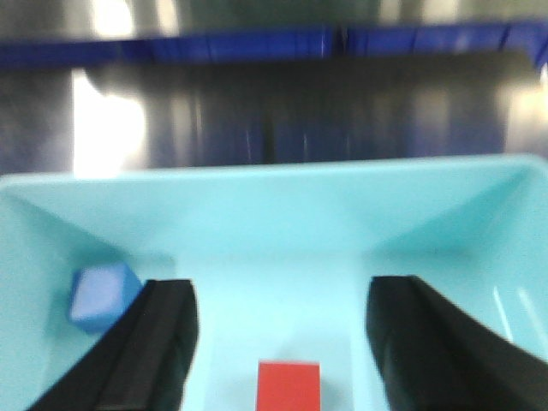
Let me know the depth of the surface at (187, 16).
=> 16.3in
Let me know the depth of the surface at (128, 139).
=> 16.3in
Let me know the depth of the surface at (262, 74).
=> 18.2in
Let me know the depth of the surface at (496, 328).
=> 11.2in
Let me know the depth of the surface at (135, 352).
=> 3.2in
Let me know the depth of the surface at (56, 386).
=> 2.9in
